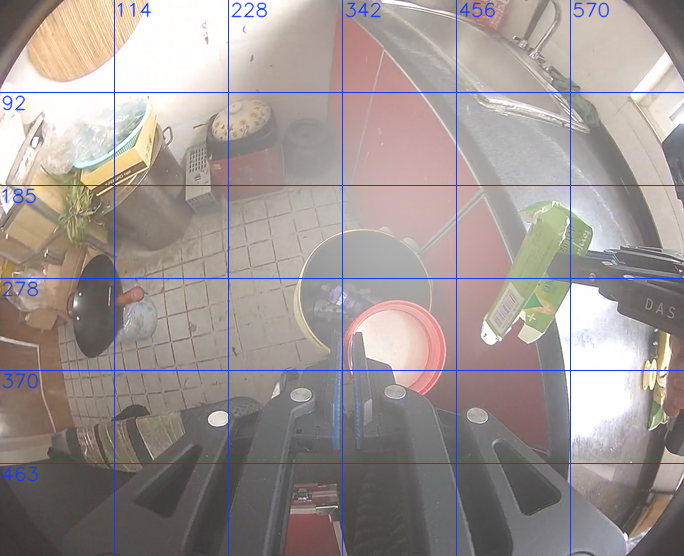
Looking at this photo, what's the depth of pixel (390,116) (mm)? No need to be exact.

468 mm

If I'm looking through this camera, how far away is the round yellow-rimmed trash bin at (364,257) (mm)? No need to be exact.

552 mm

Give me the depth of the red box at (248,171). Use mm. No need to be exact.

838 mm

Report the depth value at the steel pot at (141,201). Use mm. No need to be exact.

638 mm

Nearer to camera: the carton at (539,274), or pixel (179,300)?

the carton at (539,274)

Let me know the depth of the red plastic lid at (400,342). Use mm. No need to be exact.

115 mm

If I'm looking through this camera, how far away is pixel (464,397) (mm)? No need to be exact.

446 mm

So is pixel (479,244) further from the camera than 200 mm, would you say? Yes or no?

yes

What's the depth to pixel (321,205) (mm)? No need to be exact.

1013 mm

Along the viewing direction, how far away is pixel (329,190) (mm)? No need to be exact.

1036 mm

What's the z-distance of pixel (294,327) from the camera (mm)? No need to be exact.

883 mm

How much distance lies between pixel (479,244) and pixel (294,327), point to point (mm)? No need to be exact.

691 mm

